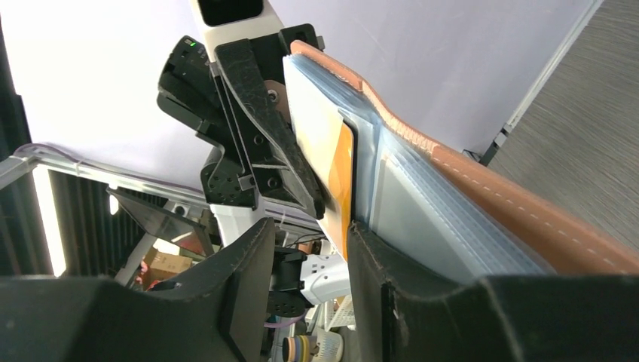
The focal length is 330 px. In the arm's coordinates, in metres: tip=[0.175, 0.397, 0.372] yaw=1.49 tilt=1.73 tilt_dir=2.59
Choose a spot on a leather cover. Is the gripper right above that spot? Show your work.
Leather cover: at (579, 250)
Where the gripper would land: right of the picture
Gap right in the picture ≈ 0.050 m (as if seen from straight overhead; perspective puts the point's pixel left of the landing spot)
Gap up in the picture ≈ -0.073 m
Picture right, in the arm's axes = (cos(yaw), sin(yaw)) = (cos(1.49), sin(1.49)) = (0.081, 0.997)
Picture up, in the arm's axes = (-sin(yaw), cos(yaw)) = (-0.997, 0.081)
Move = gap right * picture right + gap up * picture up = 0.050 * (0.081, 0.997) + (-0.073) * (-0.997, 0.081) = (0.077, 0.044) m
Goal = tip + move = (0.175, 0.397) + (0.077, 0.044) = (0.252, 0.441) m
Length of the move = sqrt(0.077^2 + 0.044^2) = 0.089 m
Lined up (within 0.02 m)? 0.089 >= 0.02, so no
